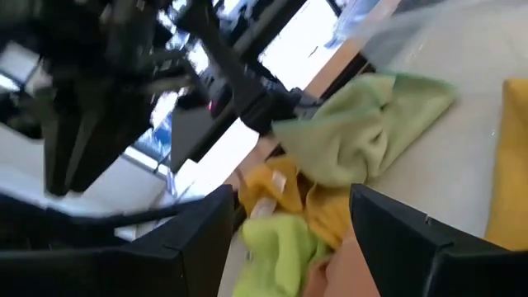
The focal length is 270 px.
If I push the yellow towel at x=506, y=233 from its left side, will it move toward the centre or away from the centre of the photo?
a: toward the centre
b: away from the centre
=> b
If the yellow towel at x=506, y=233 gets towed away from the middle of the image, which side goes first, right or left?
a: left
b: right
=> b
